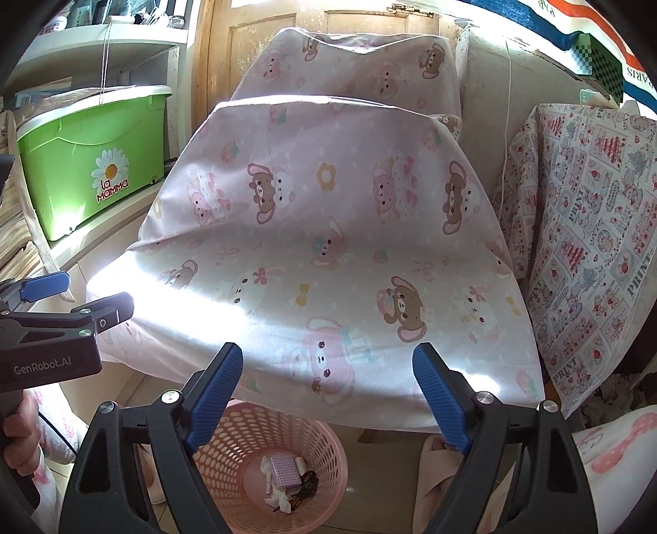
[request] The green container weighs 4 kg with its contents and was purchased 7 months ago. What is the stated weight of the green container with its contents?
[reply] The stated weight of the green container with its contents is 4 kg.
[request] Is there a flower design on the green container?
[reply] Yes, the green container bears a white flower design with a yellow centre.
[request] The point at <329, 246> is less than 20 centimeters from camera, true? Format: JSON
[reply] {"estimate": false}
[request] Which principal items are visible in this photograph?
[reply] The photograph shows cartoon-print fabric, a green container, a basket with small items inside, a wooden door, shelving and parts of a black and blue gripper.
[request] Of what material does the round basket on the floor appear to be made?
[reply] The round basket appears to be made of plastic.
